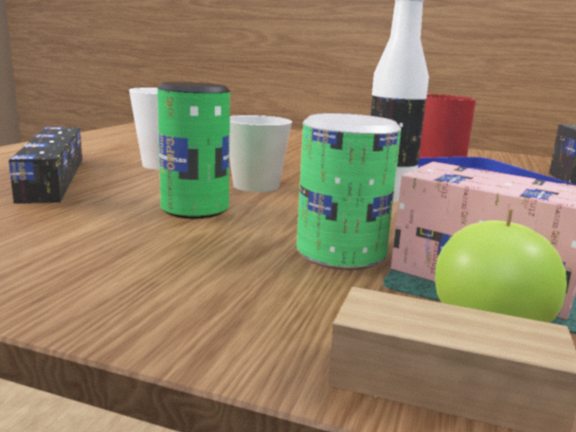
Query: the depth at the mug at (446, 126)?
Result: 738 millimeters.
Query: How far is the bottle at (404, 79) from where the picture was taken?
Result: 526 millimeters.
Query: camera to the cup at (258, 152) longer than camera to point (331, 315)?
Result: Yes.
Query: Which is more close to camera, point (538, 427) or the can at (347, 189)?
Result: Point (538, 427).
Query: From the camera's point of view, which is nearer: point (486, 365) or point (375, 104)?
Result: Point (486, 365).
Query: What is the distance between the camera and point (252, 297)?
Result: 338 millimeters.
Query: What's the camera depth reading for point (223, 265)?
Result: 383 millimeters.
